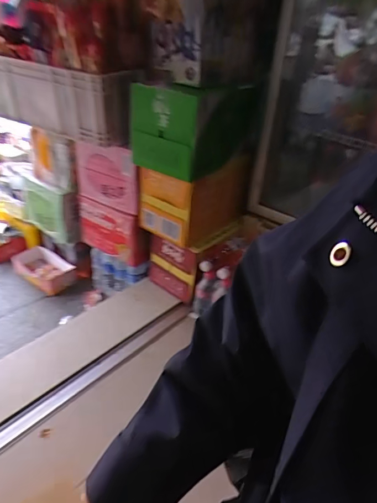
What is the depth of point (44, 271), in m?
1.49
